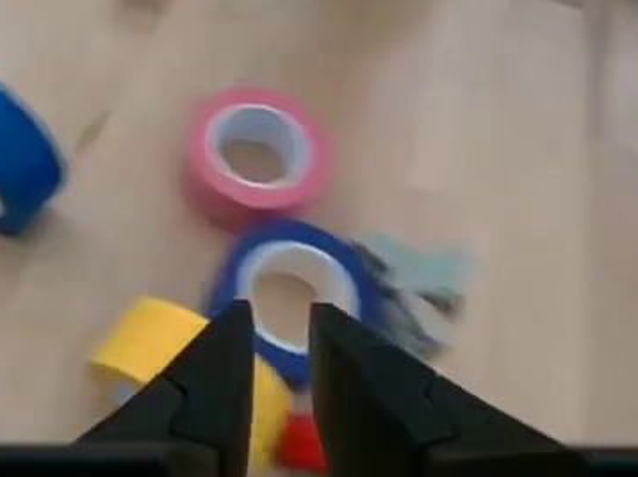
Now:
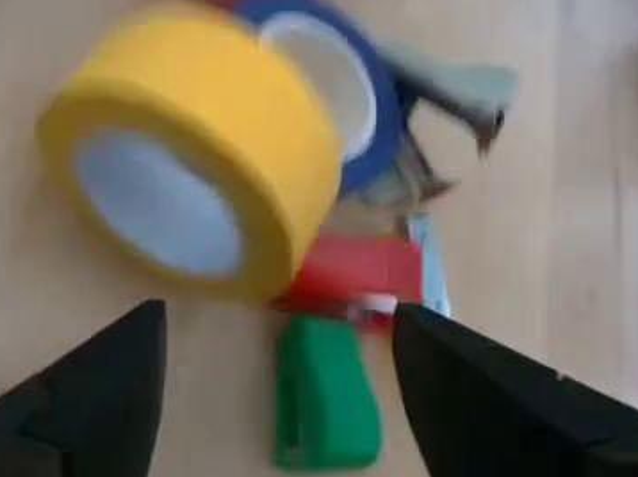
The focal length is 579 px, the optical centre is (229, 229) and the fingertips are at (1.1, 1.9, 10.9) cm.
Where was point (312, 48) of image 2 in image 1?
[299, 259]
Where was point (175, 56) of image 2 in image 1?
[145, 336]
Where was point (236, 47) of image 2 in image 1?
[181, 320]
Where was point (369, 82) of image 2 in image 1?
[347, 273]
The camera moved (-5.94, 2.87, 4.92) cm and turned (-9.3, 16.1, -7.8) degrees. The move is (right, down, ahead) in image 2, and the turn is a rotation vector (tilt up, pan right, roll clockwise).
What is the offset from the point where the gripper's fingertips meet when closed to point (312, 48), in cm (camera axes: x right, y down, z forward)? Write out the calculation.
In image 1: (299, 259)
Lens distortion: small
Corrected for the turn = (299, 259) rotated by (9.3, -16.1, 7.8) degrees = (137, 162)
Disparity in x = 137 − 312 = -175 px
Pixels from centre = 137 − 229 = -92 px
Depth = (focal length × move right − pixels from centre × move ahead) / disparity = (579 × (-5.94) − (-92) × 4.92) / (-175) = (-3439.26 − (-452.64)) / (-175) = -2986.62 / (-175) = 17.1 cm
Right of the camera = (x − centre x) × depth / focal length = (312 − 229) × 17.1 / 579 = 2.5 cm
Down from the camera = (y − centre y) × depth / focal length = (48 − 229) × 17.1 / 579 = -5.3 cm
Offset = (right, down, depth) − fingertips = (2.5, -5.3, 17.1) − (1.1, 1.9, 10.9) = (1.4, -7.2, 6.2) cm
Between the fingers? no
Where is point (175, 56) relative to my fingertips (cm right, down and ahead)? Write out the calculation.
In image 1: (145, 336)
Lens distortion: small
Corrected for the turn = (145, 336) rotated by (9.3, -16.1, 7.8) degrees = (-39, 221)
Disparity in x = -39 − 175 = -214 px
Pixels from centre = -39 − 229 = -268 px
Depth = (focal length × move right − pixels from centre × move ahead) / disparity = (579 × (-5.94) − (-268) × 4.92) / (-214) = (-3439.26 − (-1318.56)) / (-214) = -2120.7 / (-214) = 9.9 cm
Right of the camera = (x − centre x) × depth / focal length = (175 − 229) × 9.9 / 579 = -0.9 cm
Down from the camera = (y − centre y) × depth / focal length = (56 − 229) × 9.9 / 579 = -3.0 cm
Offset = (right, down, depth) − fingertips = (-0.9, -3.0, 9.9) − (1.1, 1.9, 10.9) = (-2.0, -4.9, -1.0) cm
Between the fingers? no
